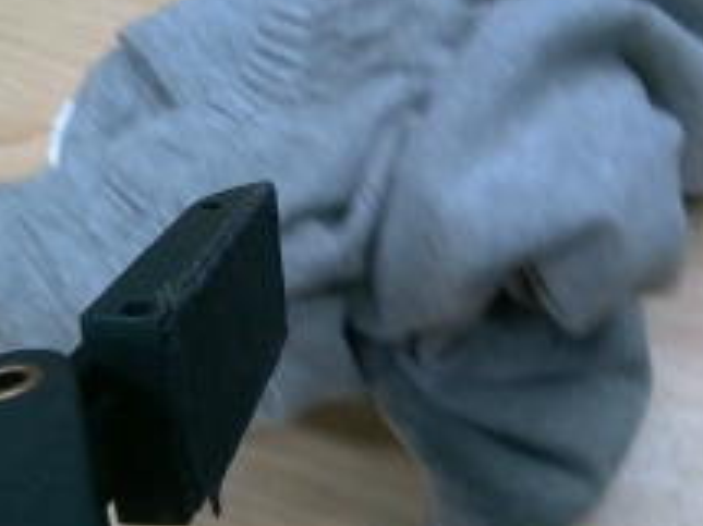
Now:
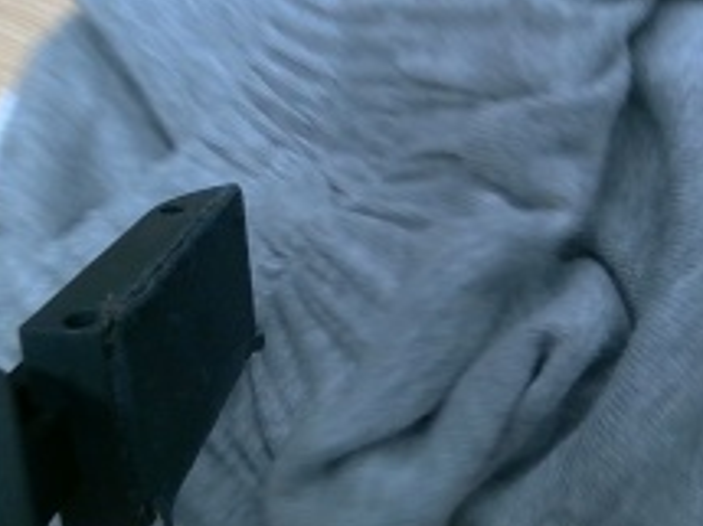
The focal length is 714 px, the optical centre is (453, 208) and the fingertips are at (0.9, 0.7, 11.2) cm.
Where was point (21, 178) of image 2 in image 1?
[80, 153]
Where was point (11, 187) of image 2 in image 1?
[72, 160]
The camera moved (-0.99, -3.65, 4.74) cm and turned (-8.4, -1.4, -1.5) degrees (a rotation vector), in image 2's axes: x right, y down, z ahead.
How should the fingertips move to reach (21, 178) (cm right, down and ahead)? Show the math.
Same point in image 1: (80, 153)
Lens distortion: small
With the camera's turn undone = (80, 153) rotated by (8.4, 1.4, 1.5) degrees = (97, 37)
Disparity in y = 37 - 178 = -141 px
Pixels from centre = 37 - 208 = -171 px
Depth = (focal length * move down - pixels from centre * move ahead) / disparity = (714 * (-3.65) - (-171) * 4.74) / (-141) = (-2606.1 - (-810.54)) / (-141) = -1795.56 / (-141) = 12.7 cm
Right of the camera = (x - centre x) * depth / focal length = (21 - 453) * 12.7 / 714 = -7.7 cm
Down from the camera = (y - centre y) * depth / focal length = (178 - 208) * 12.7 / 714 = -0.5 cm
Offset = (right, down, depth) - fingertips = (-7.7, -0.5, 12.7) - (0.9, 0.7, 11.2) = (-8.6, -1.2, 1.5) cm
Would closing now pinch that exact spot? no
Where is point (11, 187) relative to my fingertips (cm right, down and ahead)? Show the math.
Same point in image 1: (72, 160)
Lens distortion: small
With the camera's turn undone = (72, 160) rotated by (8.4, 1.4, 1.5) degrees = (89, 44)
Disparity in y = 44 - 187 = -143 px
Pixels from centre = 44 - 208 = -164 px
Depth = (focal length * move down - pixels from centre * move ahead) / disparity = (714 * (-3.65) - (-164) * 4.74) / (-143) = (-2606.1 - (-777.36)) / (-143) = -1828.74 / (-143) = 12.8 cm
Right of the camera = (x - centre x) * depth / focal length = (11 - 453) * 12.8 / 714 = -7.9 cm
Down from the camera = (y - centre y) * depth / focal length = (187 - 208) * 12.8 / 714 = -0.4 cm
Offset = (right, down, depth) - fingertips = (-7.9, -0.4, 12.8) - (0.9, 0.7, 11.2) = (-8.8, -1.1, 1.6) cm
Would closing now pinch that exact spot? no
